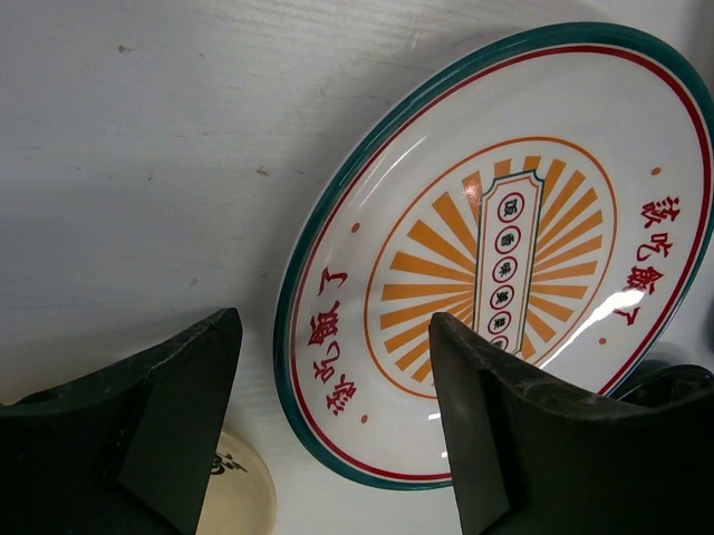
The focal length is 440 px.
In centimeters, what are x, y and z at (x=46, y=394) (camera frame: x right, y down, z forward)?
(-5.5, 2.2, 7.9)

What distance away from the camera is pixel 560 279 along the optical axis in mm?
199

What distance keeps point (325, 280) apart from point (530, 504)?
9.1 centimetres

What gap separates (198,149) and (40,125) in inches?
1.49

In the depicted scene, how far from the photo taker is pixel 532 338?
0.212 m

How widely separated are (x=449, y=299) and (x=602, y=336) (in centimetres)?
10.0

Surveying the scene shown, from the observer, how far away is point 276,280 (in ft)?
0.502

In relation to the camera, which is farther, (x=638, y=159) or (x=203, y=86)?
(x=638, y=159)

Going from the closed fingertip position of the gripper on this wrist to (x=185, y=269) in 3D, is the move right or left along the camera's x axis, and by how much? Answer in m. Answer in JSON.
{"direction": "left", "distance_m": 0.047}

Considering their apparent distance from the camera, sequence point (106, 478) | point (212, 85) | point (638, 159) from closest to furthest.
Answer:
point (106, 478)
point (212, 85)
point (638, 159)

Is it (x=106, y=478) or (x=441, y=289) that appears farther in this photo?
(x=441, y=289)

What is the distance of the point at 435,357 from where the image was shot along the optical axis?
0.136 meters

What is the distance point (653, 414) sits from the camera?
0.041 meters

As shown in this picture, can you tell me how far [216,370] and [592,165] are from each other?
159mm

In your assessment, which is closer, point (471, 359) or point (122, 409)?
point (122, 409)

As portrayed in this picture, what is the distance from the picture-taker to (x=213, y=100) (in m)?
0.120

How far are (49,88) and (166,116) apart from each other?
2.7 centimetres

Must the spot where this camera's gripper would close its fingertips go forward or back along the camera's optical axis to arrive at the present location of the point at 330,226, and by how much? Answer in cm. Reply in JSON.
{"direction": "back", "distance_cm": 1.9}

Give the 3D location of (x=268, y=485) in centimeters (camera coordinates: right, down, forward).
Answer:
(-3.3, 8.7, 17.7)

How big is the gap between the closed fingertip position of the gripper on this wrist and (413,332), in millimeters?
46

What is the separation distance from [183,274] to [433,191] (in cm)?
8.8

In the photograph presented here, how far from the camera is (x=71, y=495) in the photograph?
0.064m

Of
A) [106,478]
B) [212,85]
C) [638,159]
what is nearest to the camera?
[106,478]

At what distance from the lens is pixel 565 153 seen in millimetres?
165

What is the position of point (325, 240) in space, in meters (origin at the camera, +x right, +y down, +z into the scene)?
(-0.007, -0.010, 0.133)

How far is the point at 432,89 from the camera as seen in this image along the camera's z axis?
11.7 cm

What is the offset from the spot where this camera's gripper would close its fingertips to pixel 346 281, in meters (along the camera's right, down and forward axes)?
(0.005, -0.013, 0.004)
